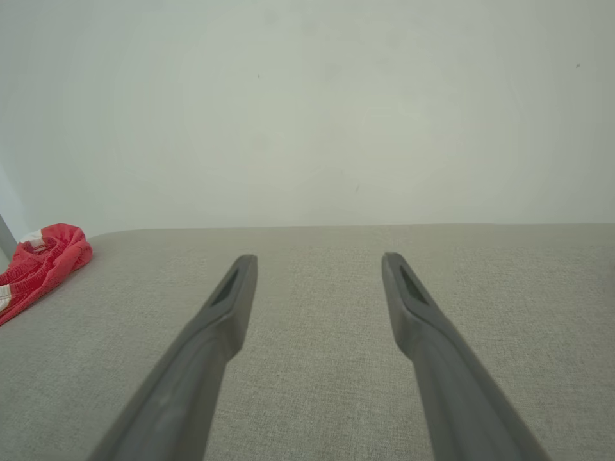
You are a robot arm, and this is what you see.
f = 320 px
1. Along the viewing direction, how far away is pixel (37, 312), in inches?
14.1
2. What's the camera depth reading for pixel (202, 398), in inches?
2.6
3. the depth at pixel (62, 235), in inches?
19.8
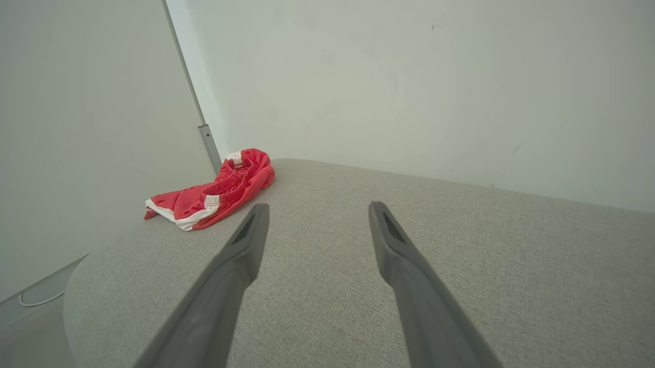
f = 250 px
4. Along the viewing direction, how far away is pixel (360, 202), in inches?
13.5
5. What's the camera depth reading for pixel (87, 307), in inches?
11.1
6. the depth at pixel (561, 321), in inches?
6.5
